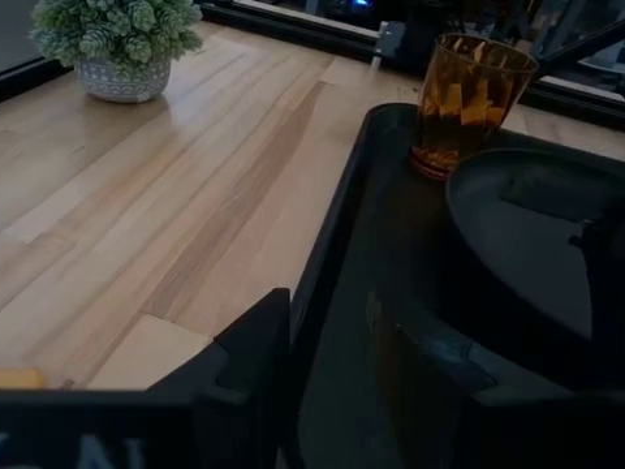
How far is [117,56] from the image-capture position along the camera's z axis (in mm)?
359

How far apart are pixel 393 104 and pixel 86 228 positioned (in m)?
0.341

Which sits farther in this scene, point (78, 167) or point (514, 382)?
point (78, 167)

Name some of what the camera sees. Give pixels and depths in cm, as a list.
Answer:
- amber cup (469, 85): 35.0 cm

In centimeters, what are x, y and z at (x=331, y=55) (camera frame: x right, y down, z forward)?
(2.8, -27.2, 64.4)

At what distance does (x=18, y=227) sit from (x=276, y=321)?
27.3 cm

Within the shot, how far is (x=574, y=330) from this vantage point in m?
0.252

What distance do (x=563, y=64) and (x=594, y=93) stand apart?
0.147m

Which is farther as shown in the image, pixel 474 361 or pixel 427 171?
pixel 427 171

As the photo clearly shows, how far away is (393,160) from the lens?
0.428 m

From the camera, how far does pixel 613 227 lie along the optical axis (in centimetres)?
21.4

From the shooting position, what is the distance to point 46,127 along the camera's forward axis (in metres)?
0.371

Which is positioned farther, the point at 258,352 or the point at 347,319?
the point at 347,319

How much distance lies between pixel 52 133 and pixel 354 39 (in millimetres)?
474

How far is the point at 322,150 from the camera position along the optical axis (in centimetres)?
42.4

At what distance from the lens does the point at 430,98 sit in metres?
0.381

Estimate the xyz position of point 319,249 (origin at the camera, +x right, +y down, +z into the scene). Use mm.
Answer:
(4, 10, 278)

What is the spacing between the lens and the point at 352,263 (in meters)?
0.305
